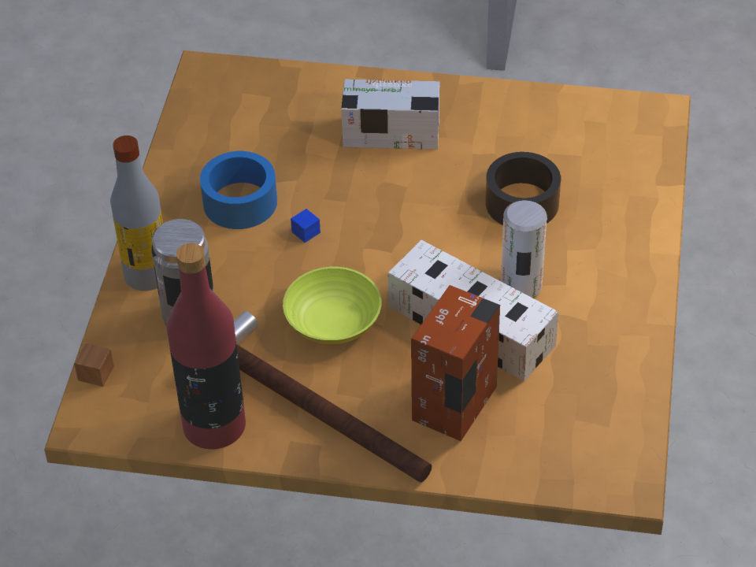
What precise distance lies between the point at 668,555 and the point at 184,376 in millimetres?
1342

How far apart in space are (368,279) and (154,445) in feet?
1.134

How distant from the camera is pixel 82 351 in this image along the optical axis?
2.241 metres

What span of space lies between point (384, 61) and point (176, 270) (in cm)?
191.4

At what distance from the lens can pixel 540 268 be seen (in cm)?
229.5

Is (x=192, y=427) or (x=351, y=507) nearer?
(x=192, y=427)

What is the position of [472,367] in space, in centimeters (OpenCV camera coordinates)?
(10.9, 9.7, 211.3)

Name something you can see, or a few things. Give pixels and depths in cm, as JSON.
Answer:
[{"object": "box", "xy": [454, 362], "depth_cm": 207.8}, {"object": "hammer", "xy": [324, 407], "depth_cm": 218.6}]

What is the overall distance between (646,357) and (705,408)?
1154mm

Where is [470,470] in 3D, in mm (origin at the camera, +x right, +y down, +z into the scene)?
(109, 220, 2151)

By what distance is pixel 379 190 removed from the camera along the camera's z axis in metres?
2.467

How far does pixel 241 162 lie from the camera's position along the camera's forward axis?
2454 millimetres

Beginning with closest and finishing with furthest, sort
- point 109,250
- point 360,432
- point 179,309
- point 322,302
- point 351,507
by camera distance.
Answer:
point 179,309, point 360,432, point 322,302, point 351,507, point 109,250

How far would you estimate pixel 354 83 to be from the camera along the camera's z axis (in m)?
2.506

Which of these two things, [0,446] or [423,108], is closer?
[423,108]

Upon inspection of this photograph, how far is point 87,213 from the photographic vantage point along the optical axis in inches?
147.38

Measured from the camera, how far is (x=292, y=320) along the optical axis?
2.286m

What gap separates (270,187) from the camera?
7.897 ft
